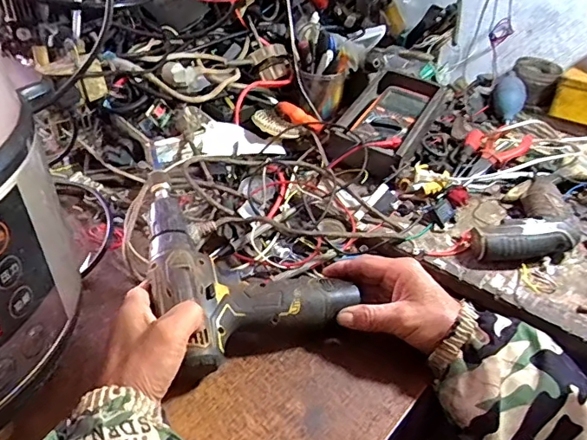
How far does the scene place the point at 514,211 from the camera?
664mm

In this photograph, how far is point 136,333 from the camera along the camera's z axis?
0.38 m

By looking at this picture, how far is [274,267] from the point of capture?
0.56m

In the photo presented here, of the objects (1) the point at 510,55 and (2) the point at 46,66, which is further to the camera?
(1) the point at 510,55

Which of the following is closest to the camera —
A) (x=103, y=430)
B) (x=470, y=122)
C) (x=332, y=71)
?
(x=103, y=430)

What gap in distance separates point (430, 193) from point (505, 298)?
6.90 inches

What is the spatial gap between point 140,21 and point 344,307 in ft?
2.31

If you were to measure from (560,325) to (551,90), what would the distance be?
609 millimetres

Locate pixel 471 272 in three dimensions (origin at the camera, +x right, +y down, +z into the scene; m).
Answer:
(0.202, 0.060, 0.556)

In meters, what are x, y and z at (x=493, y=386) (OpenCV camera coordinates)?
(0.167, 0.139, 0.408)

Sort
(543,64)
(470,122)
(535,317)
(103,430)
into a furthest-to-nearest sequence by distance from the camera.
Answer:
(543,64) → (470,122) → (535,317) → (103,430)

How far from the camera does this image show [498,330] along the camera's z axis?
443mm

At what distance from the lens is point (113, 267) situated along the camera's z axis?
54.6 centimetres

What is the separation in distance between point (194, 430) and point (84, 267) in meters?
0.23

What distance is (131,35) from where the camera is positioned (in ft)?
2.90

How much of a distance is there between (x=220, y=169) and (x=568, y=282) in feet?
1.52

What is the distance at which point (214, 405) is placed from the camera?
424 millimetres

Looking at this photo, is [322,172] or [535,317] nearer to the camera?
[535,317]

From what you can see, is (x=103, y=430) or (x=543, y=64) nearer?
(x=103, y=430)

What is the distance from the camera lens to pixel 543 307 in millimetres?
518

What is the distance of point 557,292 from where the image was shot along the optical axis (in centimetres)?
54.3

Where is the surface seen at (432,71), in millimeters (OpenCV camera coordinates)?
(286, -307, 1009)

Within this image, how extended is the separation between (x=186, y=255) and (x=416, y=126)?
41.9 cm
